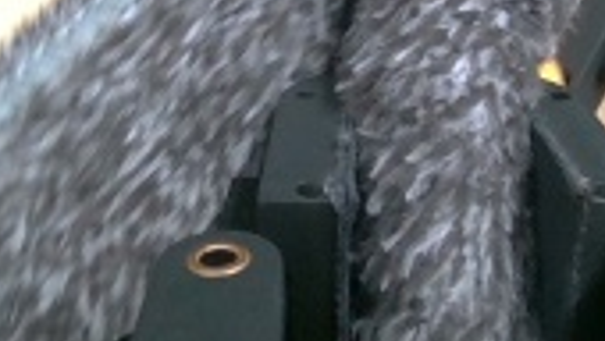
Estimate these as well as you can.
**Question:** Tell me the distance from the viewpoint to point column 485, row 225. (Unit: inches)
**Answer:** ~3.1 inches

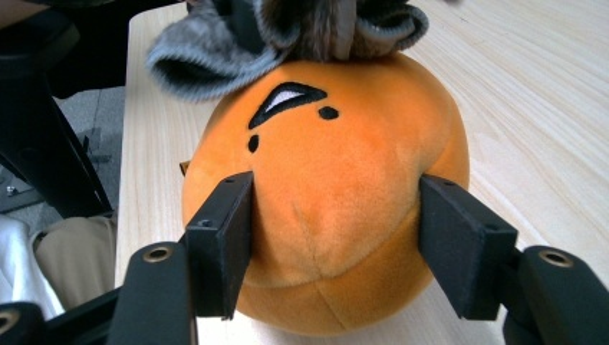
**Question:** Tell me the distance from the viewpoint to the sock at column 287, row 35. (Unit: inches)
**Answer:** ~4.5 inches

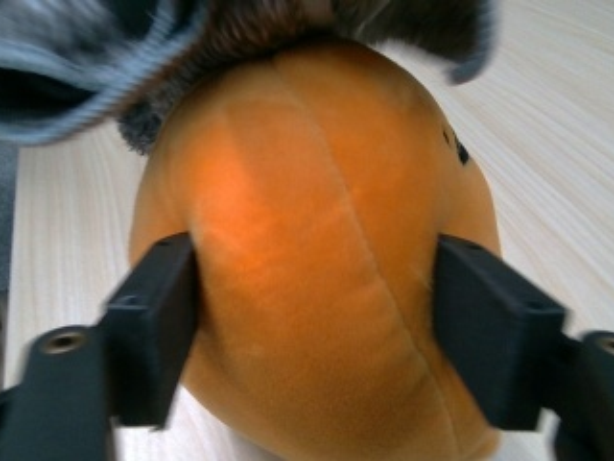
**Question:** Tell me the distance from the viewpoint to the cloth at column 60, row 66. (Unit: inches)
**Answer:** ~2.8 inches

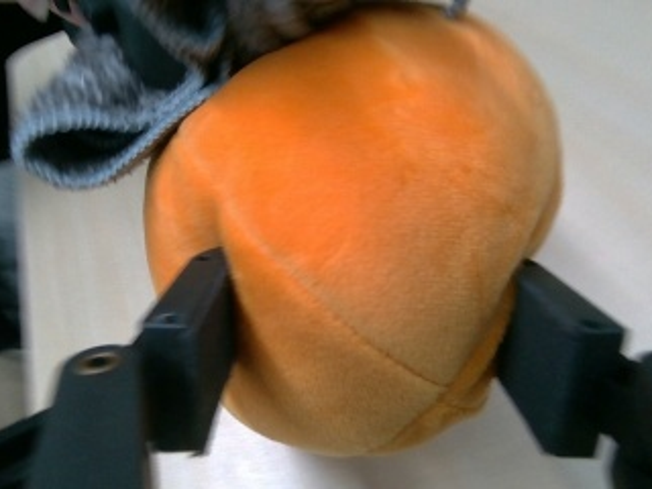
**Question:** Tell me the distance from the viewpoint to the orange plush ball at column 353, row 223. (Unit: inches)
**Answer:** ~2.9 inches

